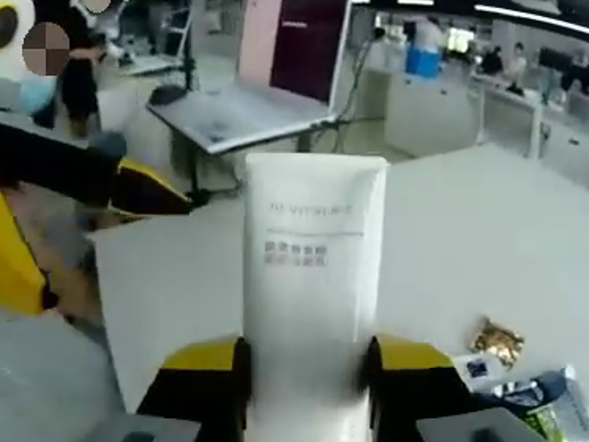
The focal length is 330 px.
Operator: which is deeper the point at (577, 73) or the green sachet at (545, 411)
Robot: the point at (577, 73)
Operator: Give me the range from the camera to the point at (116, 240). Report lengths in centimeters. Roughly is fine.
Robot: 46 centimeters
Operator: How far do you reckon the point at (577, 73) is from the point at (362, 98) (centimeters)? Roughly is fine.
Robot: 331 centimeters
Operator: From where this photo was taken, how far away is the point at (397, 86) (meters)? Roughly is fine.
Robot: 2.79 meters
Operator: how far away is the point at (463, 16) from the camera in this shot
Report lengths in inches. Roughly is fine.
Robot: 152 inches
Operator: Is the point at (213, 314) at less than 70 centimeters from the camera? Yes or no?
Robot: yes
